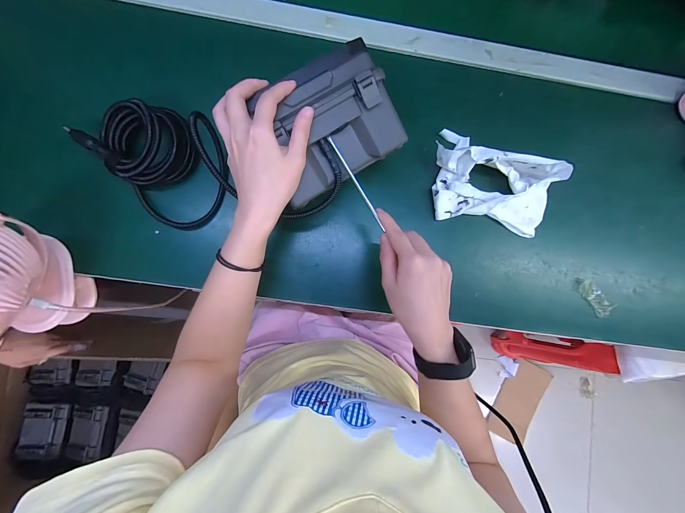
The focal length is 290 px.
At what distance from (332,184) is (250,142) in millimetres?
102

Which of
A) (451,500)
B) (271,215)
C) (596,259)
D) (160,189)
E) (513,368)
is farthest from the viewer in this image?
(513,368)

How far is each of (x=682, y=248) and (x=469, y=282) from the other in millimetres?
344

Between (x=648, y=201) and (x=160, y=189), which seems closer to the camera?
(x=160, y=189)

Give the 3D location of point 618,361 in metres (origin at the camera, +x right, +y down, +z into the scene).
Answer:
(0.649, 0.248, 0.677)

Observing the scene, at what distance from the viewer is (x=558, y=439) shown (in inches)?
45.14

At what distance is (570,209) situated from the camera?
0.446 meters

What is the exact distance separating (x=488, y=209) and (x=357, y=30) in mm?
334

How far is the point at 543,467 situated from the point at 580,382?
0.414 metres

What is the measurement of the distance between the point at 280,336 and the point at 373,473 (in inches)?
13.88

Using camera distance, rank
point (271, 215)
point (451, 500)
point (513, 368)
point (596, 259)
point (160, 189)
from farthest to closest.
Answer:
point (513, 368) > point (596, 259) > point (160, 189) > point (271, 215) > point (451, 500)

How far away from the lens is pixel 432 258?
30.6 cm

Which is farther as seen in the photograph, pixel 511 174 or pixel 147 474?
pixel 511 174

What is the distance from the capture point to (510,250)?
435 millimetres

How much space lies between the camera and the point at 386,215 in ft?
1.119

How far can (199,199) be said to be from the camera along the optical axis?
1.342 ft

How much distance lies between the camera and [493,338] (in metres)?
1.098

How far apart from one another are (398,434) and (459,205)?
316 mm

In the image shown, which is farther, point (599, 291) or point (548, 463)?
point (548, 463)

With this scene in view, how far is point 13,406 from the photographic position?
2.614 ft

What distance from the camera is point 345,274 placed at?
422 millimetres

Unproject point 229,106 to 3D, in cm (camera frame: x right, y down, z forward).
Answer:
(-11.4, -15.1, 29.0)

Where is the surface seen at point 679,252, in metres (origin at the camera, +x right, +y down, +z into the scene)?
(0.523, -0.007, 0.446)
